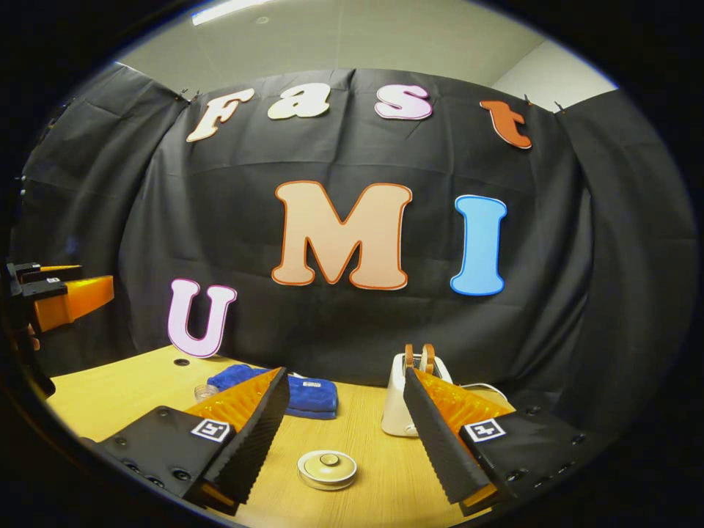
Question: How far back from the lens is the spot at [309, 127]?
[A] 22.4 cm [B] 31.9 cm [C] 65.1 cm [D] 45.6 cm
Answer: C

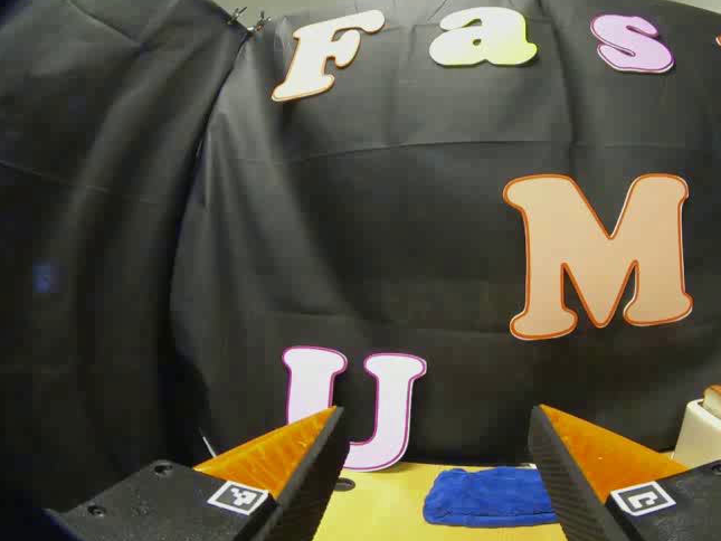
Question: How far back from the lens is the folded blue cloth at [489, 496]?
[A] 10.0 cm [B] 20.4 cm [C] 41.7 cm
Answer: C

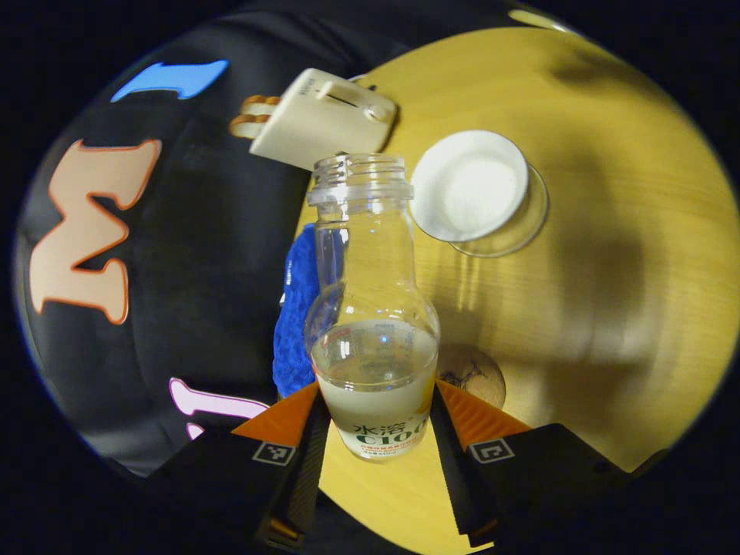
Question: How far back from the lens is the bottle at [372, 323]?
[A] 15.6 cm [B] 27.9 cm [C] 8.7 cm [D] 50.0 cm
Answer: C

